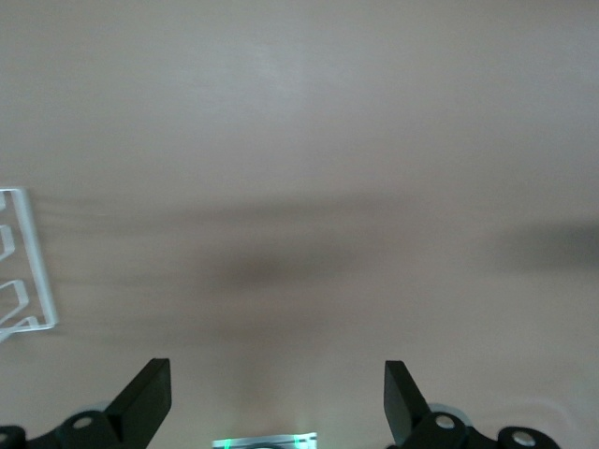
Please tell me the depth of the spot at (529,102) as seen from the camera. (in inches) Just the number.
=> 21.8
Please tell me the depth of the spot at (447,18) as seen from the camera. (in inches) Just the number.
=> 20.1
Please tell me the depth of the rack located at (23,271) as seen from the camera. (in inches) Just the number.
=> 22.1
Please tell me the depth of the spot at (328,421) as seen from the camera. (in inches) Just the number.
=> 27.2
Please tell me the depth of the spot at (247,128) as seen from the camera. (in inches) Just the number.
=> 20.9
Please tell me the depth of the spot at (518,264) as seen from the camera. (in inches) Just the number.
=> 24.8
